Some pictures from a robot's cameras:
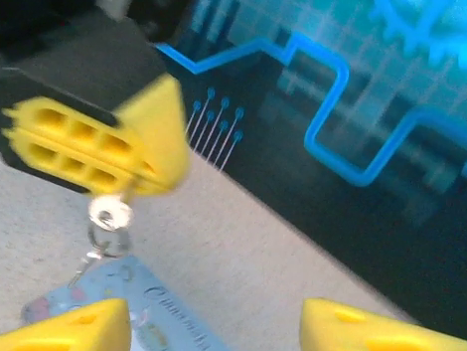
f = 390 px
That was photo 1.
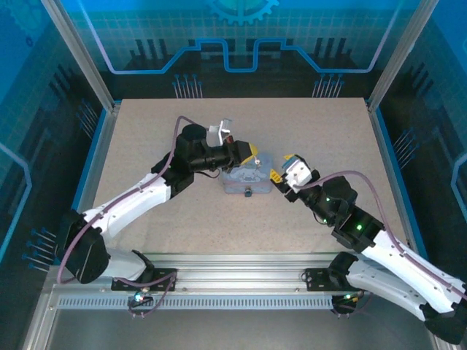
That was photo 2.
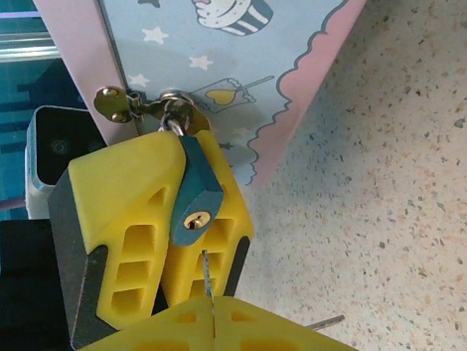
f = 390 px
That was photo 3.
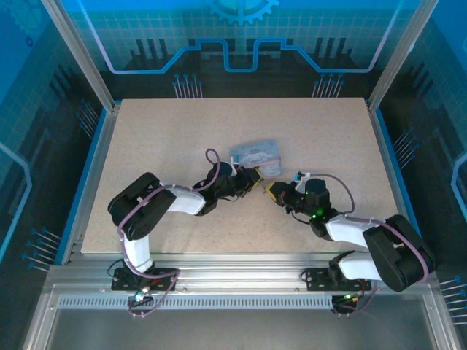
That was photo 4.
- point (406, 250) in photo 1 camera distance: 24.5 inches
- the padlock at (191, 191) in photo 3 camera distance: 4.3 inches
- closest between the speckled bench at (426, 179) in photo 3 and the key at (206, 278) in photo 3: the key
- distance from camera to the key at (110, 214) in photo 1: 5.2 inches
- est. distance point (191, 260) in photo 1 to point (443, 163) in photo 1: 15.1 inches
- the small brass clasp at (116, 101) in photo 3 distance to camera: 4.7 inches
